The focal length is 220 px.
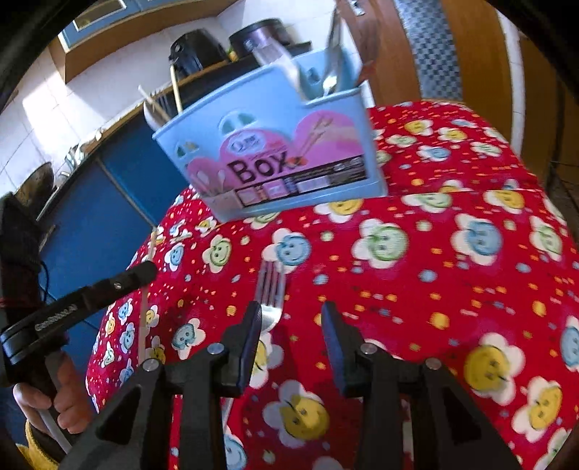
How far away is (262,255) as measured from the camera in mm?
184

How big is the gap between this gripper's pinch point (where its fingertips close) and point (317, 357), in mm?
31

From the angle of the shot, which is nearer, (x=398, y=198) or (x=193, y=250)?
(x=398, y=198)

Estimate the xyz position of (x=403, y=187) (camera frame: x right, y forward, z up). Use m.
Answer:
(0.109, 0.187, 0.061)

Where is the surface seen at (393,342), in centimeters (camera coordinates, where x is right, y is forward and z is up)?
(5.7, 10.6, -5.1)

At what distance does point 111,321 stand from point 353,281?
324 mm

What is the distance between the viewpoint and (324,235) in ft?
0.56

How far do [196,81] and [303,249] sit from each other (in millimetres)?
747

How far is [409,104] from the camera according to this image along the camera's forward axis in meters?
0.27

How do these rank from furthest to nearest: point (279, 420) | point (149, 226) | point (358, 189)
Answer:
point (149, 226)
point (358, 189)
point (279, 420)

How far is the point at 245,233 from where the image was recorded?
0.20m

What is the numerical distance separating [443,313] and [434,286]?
1.8cm

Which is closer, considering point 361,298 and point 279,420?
point 279,420

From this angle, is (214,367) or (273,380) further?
(273,380)

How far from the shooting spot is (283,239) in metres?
0.18

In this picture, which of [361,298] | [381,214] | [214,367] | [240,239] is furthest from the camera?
[240,239]

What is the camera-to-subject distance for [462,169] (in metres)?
0.16

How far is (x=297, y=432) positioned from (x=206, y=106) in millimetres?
225

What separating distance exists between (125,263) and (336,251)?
63.2cm

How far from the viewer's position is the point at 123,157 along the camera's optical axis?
0.44 meters

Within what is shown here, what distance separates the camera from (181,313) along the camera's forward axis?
18.9 centimetres

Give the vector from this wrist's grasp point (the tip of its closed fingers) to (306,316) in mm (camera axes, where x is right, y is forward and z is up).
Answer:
(9, 11, -6)

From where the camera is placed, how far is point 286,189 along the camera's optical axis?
19.1cm

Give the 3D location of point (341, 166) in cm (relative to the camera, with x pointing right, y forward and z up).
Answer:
(4.1, 16.7, 6.9)

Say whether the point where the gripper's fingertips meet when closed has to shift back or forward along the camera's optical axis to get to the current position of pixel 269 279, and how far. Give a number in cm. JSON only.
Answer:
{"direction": "forward", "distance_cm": 3.9}

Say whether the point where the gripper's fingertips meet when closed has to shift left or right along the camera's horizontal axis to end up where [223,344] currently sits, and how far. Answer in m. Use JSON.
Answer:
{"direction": "left", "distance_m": 0.027}

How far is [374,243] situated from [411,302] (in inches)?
2.00
